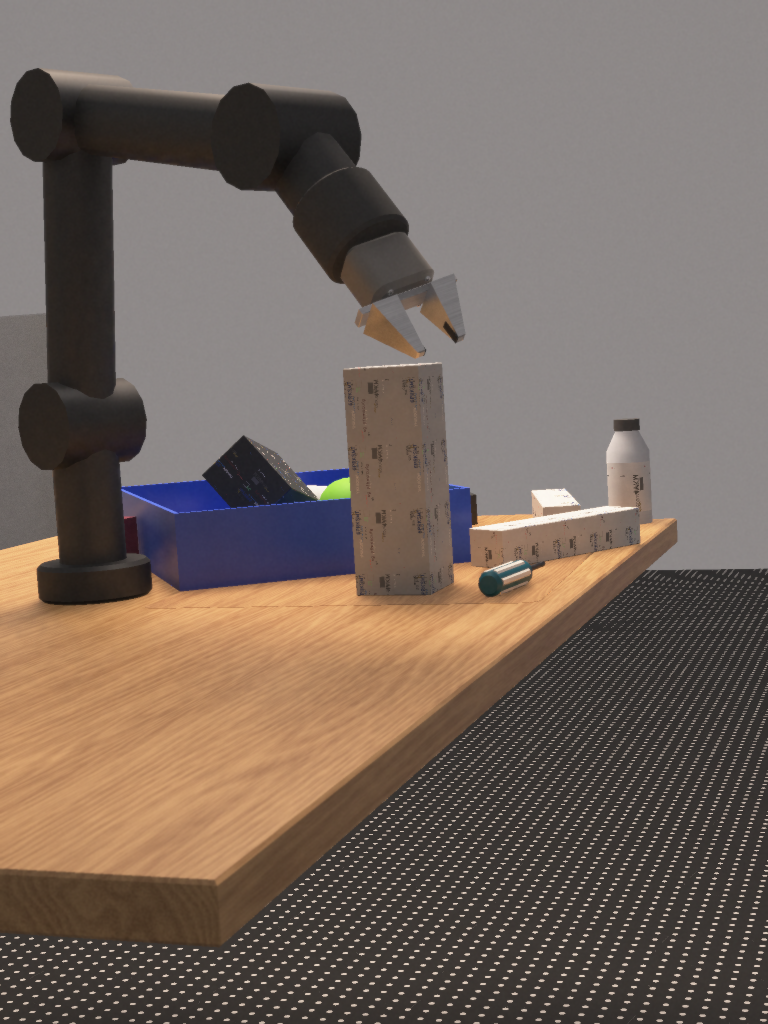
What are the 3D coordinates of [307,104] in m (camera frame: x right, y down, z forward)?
(-0.060, -0.319, 1.273)

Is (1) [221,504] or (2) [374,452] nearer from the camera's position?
(2) [374,452]

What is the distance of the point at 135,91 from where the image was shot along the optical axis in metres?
1.408

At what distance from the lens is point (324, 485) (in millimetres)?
2000

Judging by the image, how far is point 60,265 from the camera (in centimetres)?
148.7

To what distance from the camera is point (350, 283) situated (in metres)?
1.241

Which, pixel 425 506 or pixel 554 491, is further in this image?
pixel 554 491

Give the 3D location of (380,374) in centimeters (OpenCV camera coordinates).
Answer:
(-0.3, -12.1, 142.8)

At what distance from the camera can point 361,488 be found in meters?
1.446

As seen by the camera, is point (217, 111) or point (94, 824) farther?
point (217, 111)

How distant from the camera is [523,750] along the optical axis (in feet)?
11.857

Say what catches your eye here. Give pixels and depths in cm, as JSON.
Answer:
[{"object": "box", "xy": [398, 479], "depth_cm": 143.4}, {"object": "screwdriver", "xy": [506, 577], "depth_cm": 140.5}]

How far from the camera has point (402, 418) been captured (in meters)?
1.426

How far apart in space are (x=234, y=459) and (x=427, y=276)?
52.0 centimetres

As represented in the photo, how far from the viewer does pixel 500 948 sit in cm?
244.1

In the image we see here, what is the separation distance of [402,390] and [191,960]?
4.404ft

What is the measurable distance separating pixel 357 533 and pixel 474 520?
21.29 inches

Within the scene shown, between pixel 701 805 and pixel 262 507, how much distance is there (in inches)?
70.70
